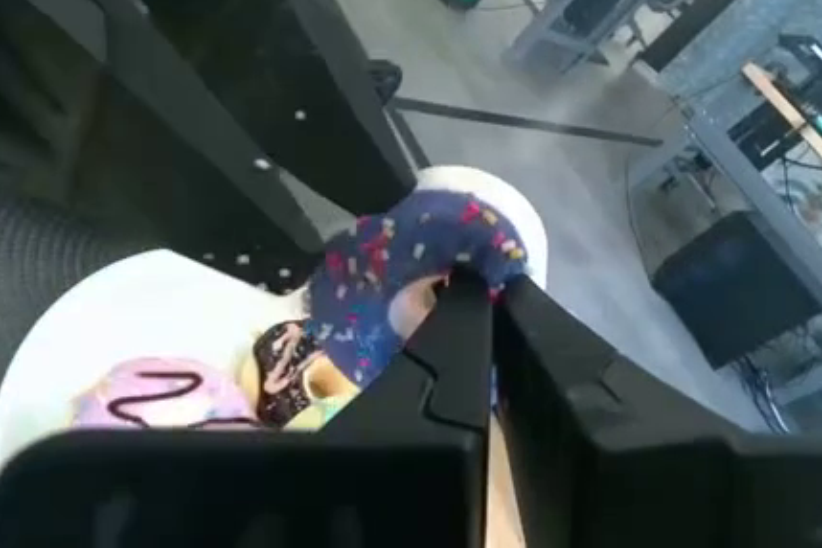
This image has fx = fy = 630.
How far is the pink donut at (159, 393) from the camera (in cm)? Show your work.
Physical span ≈ 6.5 cm
Edges: (87, 392), (244, 394)
Span in pixels = sqrt((244 - 87)^2 + (394 - 392)^2) = 157 px
Distance = focal length * physical span / span in pixels = 630 * 6.5 / 157 = 26.1 cm
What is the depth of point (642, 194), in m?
3.41
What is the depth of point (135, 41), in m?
0.09
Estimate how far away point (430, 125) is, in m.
2.54
